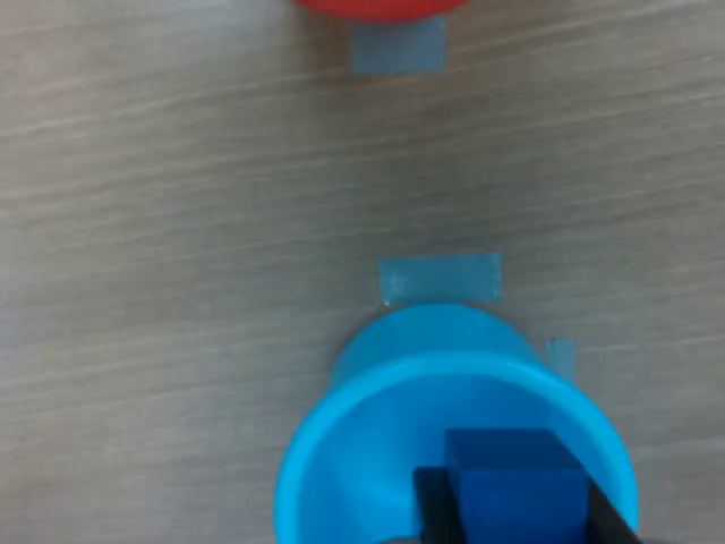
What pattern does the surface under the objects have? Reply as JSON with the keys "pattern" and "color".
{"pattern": "wood grain", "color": "greyish brown"}
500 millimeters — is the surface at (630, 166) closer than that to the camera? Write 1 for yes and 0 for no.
1
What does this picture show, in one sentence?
A gripper holds a dark blue block over a light blue cup on a wood-grain surface, with pieces of bluish tape nearby and part of a red object at the top edge.
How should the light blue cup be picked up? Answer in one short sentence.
Grip it gently by the rim or sides and keep it upright so it doesn't tip.
